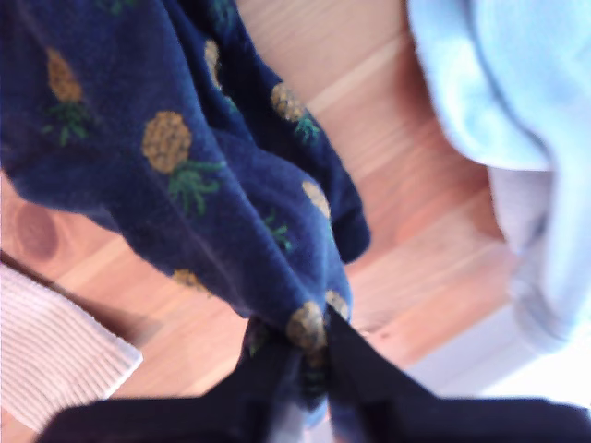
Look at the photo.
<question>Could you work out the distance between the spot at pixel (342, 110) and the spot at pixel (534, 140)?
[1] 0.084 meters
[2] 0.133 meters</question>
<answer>1</answer>
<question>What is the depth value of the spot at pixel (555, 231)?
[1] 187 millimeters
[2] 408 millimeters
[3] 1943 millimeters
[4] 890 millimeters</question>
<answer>1</answer>
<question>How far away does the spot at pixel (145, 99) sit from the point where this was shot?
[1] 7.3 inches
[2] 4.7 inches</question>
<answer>2</answer>
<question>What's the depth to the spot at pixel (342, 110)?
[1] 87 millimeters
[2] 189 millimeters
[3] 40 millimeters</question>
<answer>2</answer>
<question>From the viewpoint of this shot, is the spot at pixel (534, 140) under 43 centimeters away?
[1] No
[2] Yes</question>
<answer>2</answer>
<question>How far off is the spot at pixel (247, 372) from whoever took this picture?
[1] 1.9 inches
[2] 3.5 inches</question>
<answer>2</answer>
